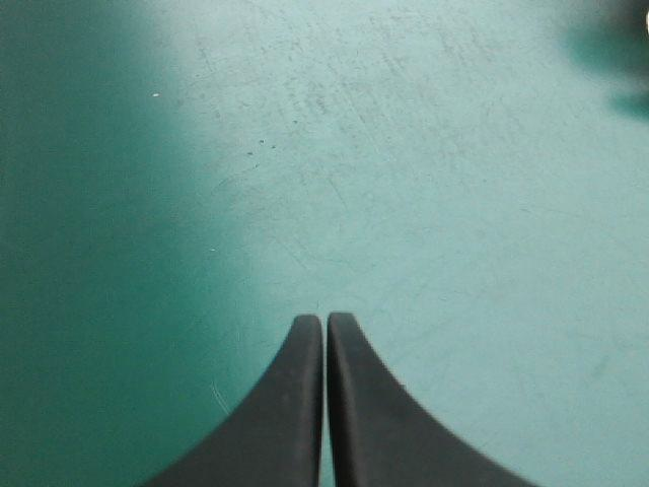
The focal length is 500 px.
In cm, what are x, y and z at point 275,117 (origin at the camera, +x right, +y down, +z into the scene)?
(-3.3, -7.5, 36.9)

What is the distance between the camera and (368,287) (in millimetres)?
282

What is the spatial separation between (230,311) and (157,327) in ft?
0.130

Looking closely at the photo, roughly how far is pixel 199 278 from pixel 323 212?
0.280 ft

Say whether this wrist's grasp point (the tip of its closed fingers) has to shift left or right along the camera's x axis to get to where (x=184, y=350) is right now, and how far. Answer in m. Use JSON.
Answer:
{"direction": "left", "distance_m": 0.073}

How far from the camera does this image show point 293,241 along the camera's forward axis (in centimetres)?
30.3

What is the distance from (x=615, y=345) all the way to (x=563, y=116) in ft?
0.549

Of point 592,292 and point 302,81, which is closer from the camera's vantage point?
point 592,292

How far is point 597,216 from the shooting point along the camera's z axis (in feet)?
0.988

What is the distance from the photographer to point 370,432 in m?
0.070

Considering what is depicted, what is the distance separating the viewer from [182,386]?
0.255m

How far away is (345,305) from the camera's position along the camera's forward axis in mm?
276

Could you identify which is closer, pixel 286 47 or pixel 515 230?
pixel 515 230

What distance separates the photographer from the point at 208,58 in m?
0.415

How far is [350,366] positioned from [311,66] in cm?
34.6

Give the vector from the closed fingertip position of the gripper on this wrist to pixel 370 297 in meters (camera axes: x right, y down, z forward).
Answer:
(0.026, 0.013, 0.158)

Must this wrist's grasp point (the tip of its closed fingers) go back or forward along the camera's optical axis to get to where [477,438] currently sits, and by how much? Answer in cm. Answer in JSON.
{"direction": "forward", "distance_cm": 11.4}

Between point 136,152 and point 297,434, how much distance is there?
1.047ft

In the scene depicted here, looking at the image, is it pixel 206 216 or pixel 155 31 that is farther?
pixel 155 31

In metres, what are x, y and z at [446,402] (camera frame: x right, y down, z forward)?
(0.061, 0.089, 0.244)

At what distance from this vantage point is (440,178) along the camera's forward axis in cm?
32.5

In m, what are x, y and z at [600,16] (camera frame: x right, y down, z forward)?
(0.230, -0.166, 0.416)

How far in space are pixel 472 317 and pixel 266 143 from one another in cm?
18.0

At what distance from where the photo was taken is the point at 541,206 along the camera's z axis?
0.308 m

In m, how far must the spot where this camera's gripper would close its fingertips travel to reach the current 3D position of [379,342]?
0.150
